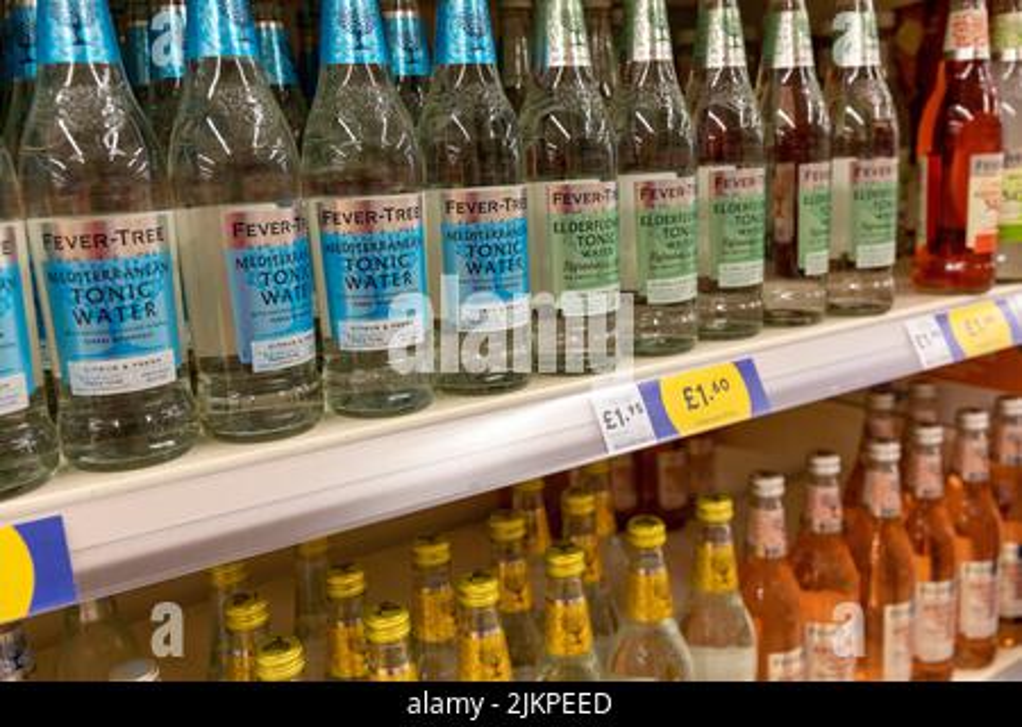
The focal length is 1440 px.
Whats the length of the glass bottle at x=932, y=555 Roughly 21.1 centimeters.
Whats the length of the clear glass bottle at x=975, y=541 Roughly 21.8 centimeters.
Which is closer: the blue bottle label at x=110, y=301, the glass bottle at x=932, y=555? The blue bottle label, I think.
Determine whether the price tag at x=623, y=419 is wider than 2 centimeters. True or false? true
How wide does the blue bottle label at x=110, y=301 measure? Something like 6.8 centimeters.
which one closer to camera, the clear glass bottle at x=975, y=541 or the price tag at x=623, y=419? That's the price tag.
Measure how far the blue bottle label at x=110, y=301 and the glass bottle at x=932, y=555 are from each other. Approximately 75.3 centimeters.
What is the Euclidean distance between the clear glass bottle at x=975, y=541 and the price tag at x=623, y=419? It's about 50.7 centimeters.
